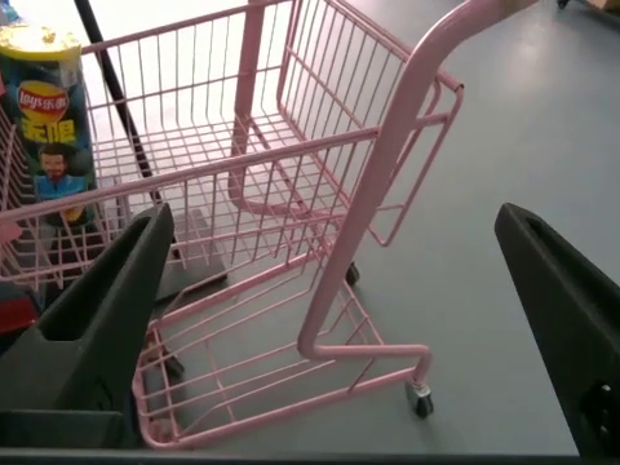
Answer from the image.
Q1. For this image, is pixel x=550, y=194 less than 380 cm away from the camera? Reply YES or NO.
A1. YES

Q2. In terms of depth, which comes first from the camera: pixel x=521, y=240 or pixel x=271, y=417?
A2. In this photo, of pixel x=521, y=240 and pixel x=271, y=417, the one closer to the camera is pixel x=521, y=240.

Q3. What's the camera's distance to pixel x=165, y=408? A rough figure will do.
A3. In this image, the depth of pixel x=165, y=408 is roughly 84 cm.

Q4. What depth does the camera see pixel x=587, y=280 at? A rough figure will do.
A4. The range from the camera to pixel x=587, y=280 is 9 cm.

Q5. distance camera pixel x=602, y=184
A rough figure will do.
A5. Relative to the camera, pixel x=602, y=184 sits at a depth of 156 cm.

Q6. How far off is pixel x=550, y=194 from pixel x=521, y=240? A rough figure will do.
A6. Pixel x=550, y=194 lies at a distance from pixel x=521, y=240 of about 163 cm.

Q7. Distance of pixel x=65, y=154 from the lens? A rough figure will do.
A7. Along the camera's viewing axis, pixel x=65, y=154 is 42 cm out.

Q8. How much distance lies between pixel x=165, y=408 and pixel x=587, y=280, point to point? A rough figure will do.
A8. The vector from pixel x=165, y=408 to pixel x=587, y=280 has a length of 89 cm.

